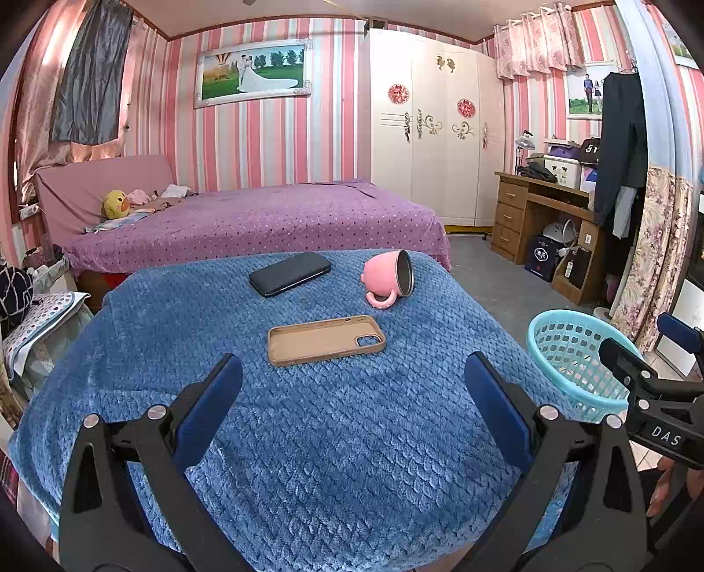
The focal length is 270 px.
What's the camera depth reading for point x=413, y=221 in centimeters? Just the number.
116.9
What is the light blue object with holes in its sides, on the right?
A plastic basket
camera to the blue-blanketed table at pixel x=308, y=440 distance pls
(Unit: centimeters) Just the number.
21.2
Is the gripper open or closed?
It is open
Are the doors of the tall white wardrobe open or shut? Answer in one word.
Shut
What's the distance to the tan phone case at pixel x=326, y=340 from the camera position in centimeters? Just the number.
35.2
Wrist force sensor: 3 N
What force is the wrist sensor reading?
The wrist force sensor reads 3 N.
